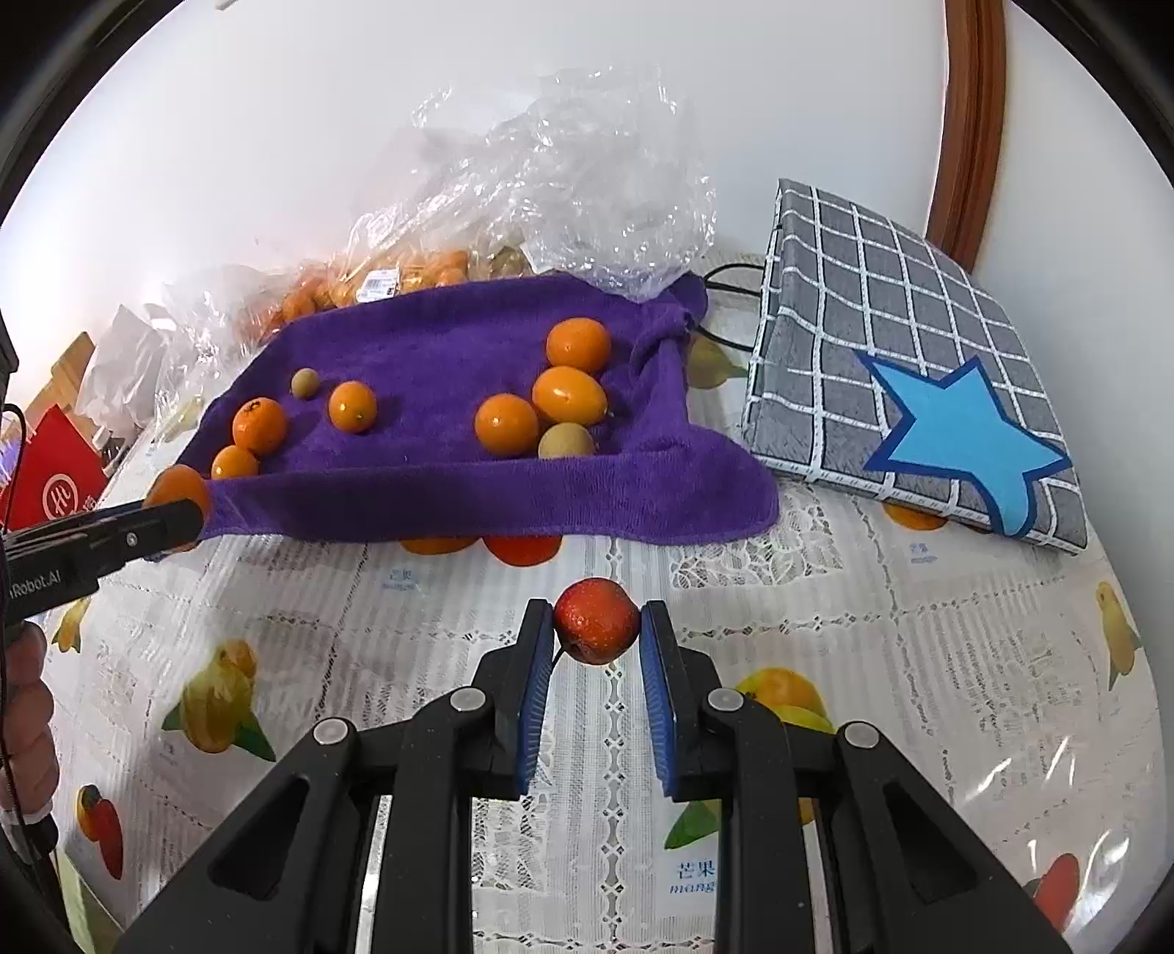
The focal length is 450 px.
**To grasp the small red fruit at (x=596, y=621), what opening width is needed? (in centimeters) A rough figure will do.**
2

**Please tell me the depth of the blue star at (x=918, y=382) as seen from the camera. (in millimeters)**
228

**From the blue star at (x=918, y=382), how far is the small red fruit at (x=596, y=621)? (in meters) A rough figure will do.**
0.26

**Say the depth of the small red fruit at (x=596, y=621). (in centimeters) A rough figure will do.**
11

